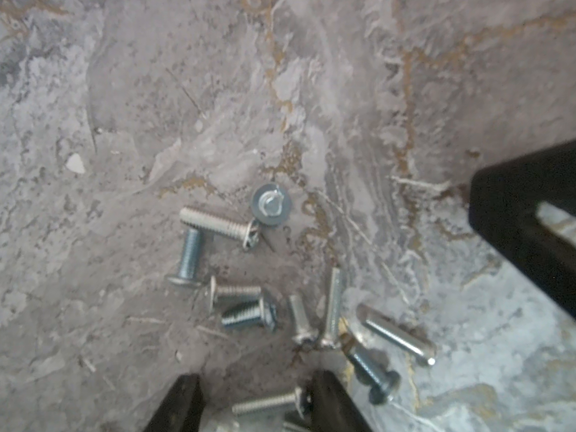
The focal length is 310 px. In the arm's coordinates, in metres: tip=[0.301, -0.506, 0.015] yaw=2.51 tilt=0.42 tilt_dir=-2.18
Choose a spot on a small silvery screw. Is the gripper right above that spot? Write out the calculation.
Small silvery screw: pixel (328, 341)
Going straight down, the gripper lands at: (255, 383)
Gap right in the picture: about 0.022 m
Gap up in the picture: about 0.014 m
Picture right, in the arm's axes = (cos(yaw), sin(yaw)) = (cos(2.51), sin(2.51)) = (-0.807, 0.590)
Picture up, in the arm's axes = (-sin(yaw), cos(yaw)) = (-0.590, -0.807)
Move = gap right * picture right + gap up * picture up = 0.022 * (-0.807, 0.590) + 0.014 * (-0.590, -0.807) = (-0.026, 0.002) m
New position = tip + move = (0.301, -0.506) + (-0.026, 0.002) = (0.275, -0.504) m
Length of the move = sqrt((-0.026)^2 + 0.002^2) = 0.026 m
Lined up (within 0.02 m)? 0.026 >= 0.02, so no
